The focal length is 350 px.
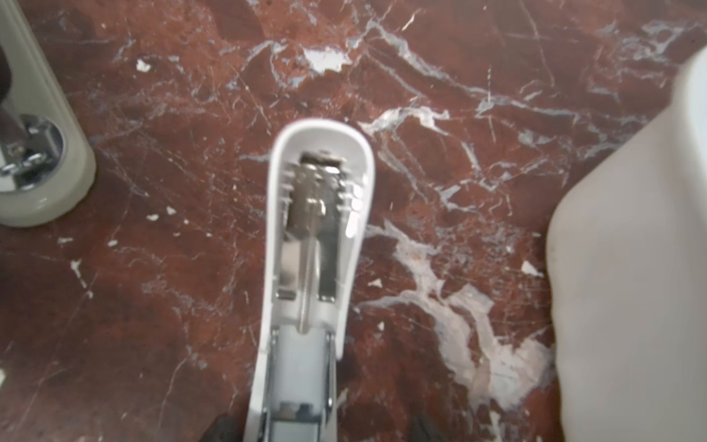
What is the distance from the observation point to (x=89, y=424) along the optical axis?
8.9 cm

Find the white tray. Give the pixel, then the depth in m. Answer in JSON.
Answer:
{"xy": [642, 294], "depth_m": 0.093}

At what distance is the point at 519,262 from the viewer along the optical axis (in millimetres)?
142

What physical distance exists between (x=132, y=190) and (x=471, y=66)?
161mm

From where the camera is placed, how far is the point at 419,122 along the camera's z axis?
159mm

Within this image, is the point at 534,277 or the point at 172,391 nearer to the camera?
the point at 172,391

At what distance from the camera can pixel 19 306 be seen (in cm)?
9.5

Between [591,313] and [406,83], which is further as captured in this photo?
[406,83]

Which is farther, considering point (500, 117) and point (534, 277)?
point (500, 117)

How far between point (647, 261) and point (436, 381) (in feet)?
0.209

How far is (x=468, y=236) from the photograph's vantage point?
14.1 cm

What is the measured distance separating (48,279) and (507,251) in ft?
0.524

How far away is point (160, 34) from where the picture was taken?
5.78 inches

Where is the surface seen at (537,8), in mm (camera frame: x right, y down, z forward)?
(102, -111, 213)

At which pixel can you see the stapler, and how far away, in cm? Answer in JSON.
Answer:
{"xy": [318, 250], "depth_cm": 9.6}

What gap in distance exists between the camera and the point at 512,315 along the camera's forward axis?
0.132 metres

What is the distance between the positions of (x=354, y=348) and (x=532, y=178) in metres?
0.105

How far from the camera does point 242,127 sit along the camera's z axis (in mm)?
138

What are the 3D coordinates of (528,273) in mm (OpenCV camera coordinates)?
(65, 19, 141)
